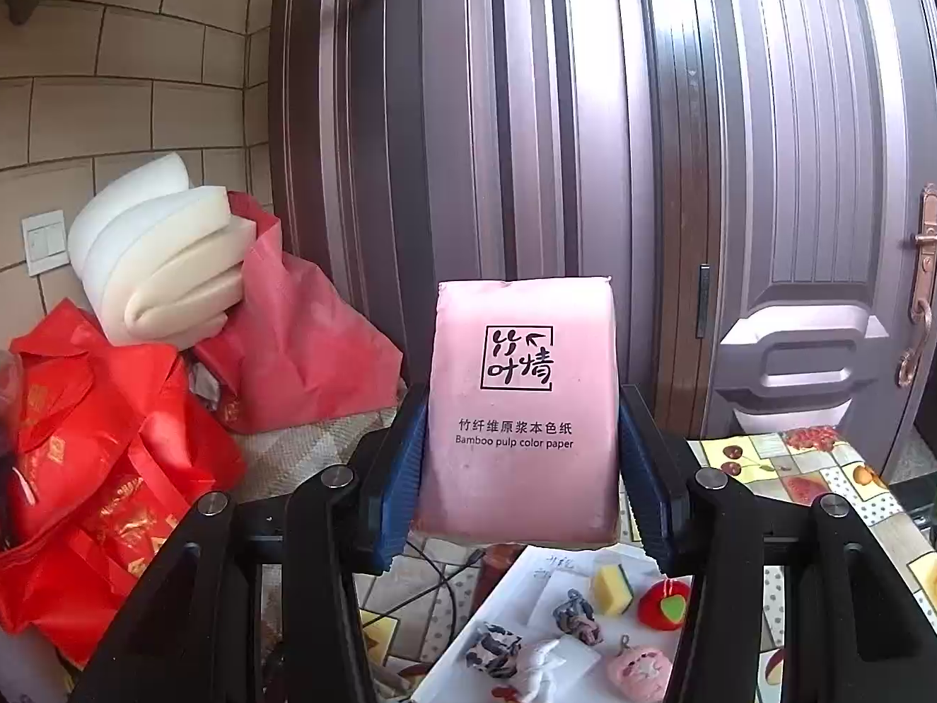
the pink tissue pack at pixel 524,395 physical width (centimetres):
5
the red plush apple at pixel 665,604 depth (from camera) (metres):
0.37
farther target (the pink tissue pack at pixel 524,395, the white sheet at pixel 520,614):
white sheet
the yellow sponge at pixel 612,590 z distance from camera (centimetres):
41
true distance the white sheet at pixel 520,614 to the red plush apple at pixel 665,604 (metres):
0.17
